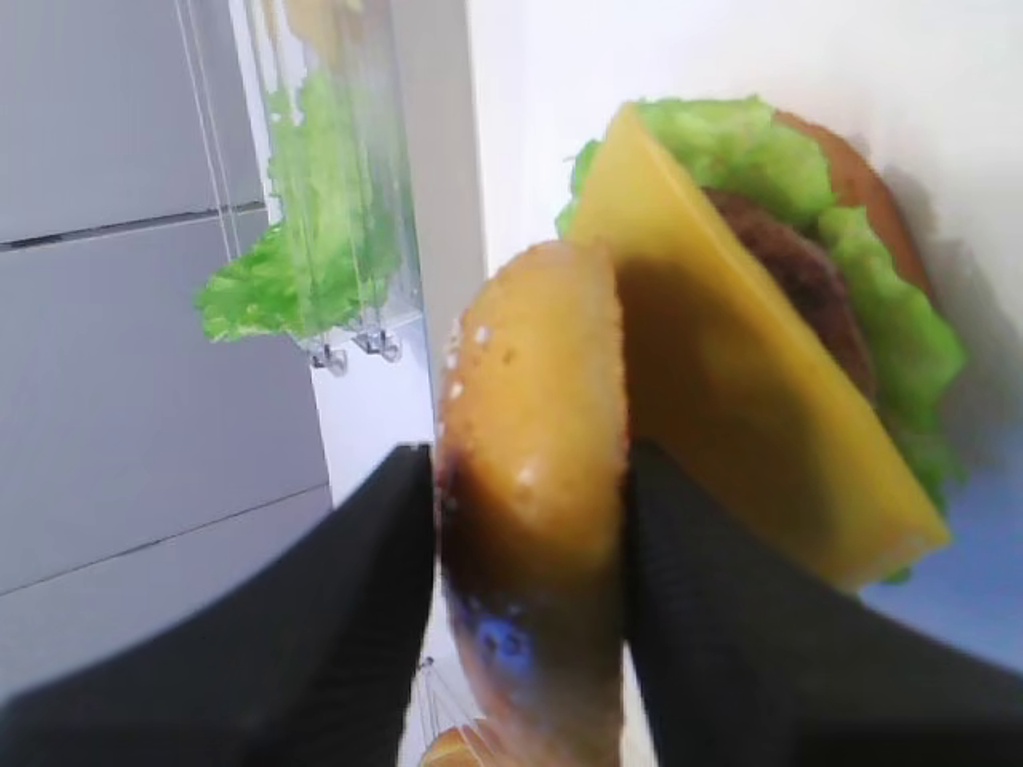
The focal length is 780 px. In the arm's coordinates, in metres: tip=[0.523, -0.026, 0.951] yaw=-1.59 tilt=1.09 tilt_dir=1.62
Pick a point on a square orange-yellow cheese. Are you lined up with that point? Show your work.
Square orange-yellow cheese: pixel (736, 400)
Where the gripper would land, going straight down: (743, 452)
Gap right in the image: about -0.003 m
Gap up in the image: about 0.009 m
Image right, in the arm's axes = (cos(yaw), sin(yaw)) = (cos(-1.59), sin(-1.59)) = (-0.019, -1.000)
Image up, in the arm's axes = (-sin(yaw), cos(yaw)) = (1.000, -0.019)
Move = gap right * image right + gap up * image up = -0.003 * (-0.019, -1.000) + 0.009 * (1.000, -0.019) = (0.009, 0.003) m
Goal = tip + move = (0.523, -0.026) + (0.009, 0.003) = (0.532, -0.023) m
Length of the move = sqrt(0.009^2 + 0.003^2) = 0.009 m
Lined up (within 0.02 m)? 0.009 < 0.02, so yes
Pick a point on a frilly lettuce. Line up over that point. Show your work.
Frilly lettuce: pixel (895, 318)
Where the gripper would land, going straight down: (743, 452)
Gap right in the image: about 0.006 m
Gap up in the image: about 0.022 m
Image right, in the arm's axes = (cos(yaw), sin(yaw)) = (cos(-1.59), sin(-1.59)) = (-0.019, -1.000)
Image up, in the arm's axes = (-sin(yaw), cos(yaw)) = (1.000, -0.019)
Move = gap right * image right + gap up * image up = 0.006 * (-0.019, -1.000) + 0.022 * (1.000, -0.019) = (0.022, -0.006) m
Goal = tip + move = (0.523, -0.026) + (0.022, -0.006) = (0.545, -0.032) m
Length of the move = sqrt(0.022^2 + (-0.006)^2) = 0.023 m
Lined up to begin with (within 0.02 m)? 0.023 >= 0.02, so no
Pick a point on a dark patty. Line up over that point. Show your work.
Dark patty: pixel (792, 272)
Where the gripper would land, going straight down: (743, 452)
Gap right in the image: about -0.005 m (measured in the arm's xy plane; from this camera angle, the point appears right of the landing spot)
Gap up in the image: about 0.031 m
Image right, in the arm's axes = (cos(yaw), sin(yaw)) = (cos(-1.59), sin(-1.59)) = (-0.019, -1.000)
Image up, in the arm's axes = (-sin(yaw), cos(yaw)) = (1.000, -0.019)
Move = gap right * image right + gap up * image up = -0.005 * (-0.019, -1.000) + 0.031 * (1.000, -0.019) = (0.031, 0.004) m
Goal = tip + move = (0.523, -0.026) + (0.031, 0.004) = (0.554, -0.022) m
Length of the move = sqrt(0.031^2 + 0.004^2) = 0.031 m
Lined up to begin with (within 0.02 m)? 0.031 >= 0.02, so no
